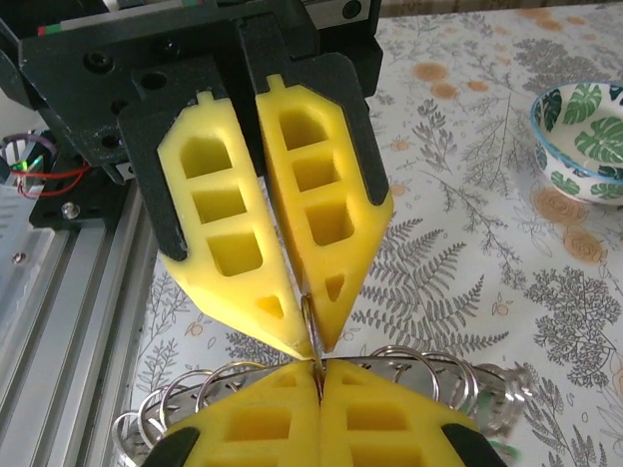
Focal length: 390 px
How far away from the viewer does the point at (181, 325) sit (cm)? 26.0 cm
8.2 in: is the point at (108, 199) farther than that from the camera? yes
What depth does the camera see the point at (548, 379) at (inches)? 9.0 in
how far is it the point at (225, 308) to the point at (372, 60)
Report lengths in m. 0.093 m
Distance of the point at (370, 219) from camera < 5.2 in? yes
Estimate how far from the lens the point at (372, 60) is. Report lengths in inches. 5.0 in
